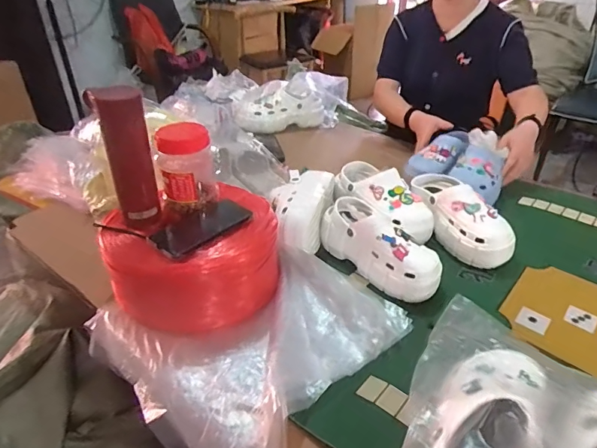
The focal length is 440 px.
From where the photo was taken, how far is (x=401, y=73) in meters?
1.45

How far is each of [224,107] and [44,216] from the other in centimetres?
51.0

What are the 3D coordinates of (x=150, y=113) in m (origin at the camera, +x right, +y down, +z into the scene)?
(-0.333, -0.250, 0.985)

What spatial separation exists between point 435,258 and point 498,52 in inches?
35.97

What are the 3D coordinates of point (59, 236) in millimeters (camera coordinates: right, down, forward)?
(-552, 29, 1007)

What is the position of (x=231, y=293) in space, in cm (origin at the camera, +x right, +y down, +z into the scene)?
(-10.6, 11.1, 69.5)

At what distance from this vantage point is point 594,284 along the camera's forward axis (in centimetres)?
79.0

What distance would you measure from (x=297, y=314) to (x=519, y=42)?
44.68 inches

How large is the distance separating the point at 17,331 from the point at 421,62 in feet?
4.54

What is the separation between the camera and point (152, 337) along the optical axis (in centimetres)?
68.1

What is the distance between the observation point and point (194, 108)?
1267mm

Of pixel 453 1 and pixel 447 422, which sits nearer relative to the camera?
pixel 447 422

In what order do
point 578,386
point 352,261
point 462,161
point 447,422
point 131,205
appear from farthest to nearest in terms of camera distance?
point 462,161 > point 352,261 > point 131,205 > point 578,386 > point 447,422

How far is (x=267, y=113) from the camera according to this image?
1.35m

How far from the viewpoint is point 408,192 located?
895 millimetres

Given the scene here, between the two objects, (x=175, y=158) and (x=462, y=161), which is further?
(x=462, y=161)

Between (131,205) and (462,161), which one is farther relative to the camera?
(462,161)

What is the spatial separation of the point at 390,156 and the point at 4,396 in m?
1.13

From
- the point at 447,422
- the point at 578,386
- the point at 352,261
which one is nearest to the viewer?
the point at 447,422

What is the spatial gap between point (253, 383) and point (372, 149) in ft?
2.82

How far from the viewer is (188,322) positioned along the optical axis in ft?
2.32

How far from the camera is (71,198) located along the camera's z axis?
1015mm

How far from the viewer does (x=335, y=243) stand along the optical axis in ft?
2.75
